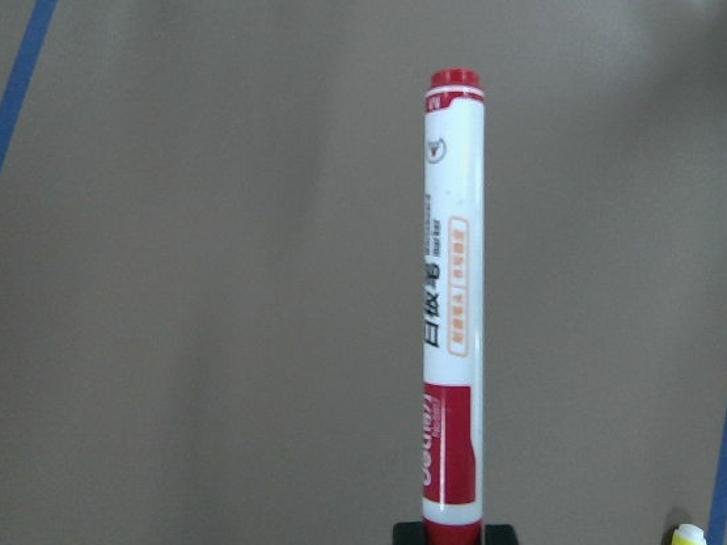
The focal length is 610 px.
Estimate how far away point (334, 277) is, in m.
0.308
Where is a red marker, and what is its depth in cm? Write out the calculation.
Location: (452, 414)
Opposite edges: (425, 307), (482, 307)
Apparent size = 482 − 425 = 57 px
Real size ≈ 1.3 cm
Distance from the camera = focal length × real size ÷ apparent size = 610 × 1.3 ÷ 57 = 13.9 cm
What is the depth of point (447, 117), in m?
0.136
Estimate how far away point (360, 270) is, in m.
0.310
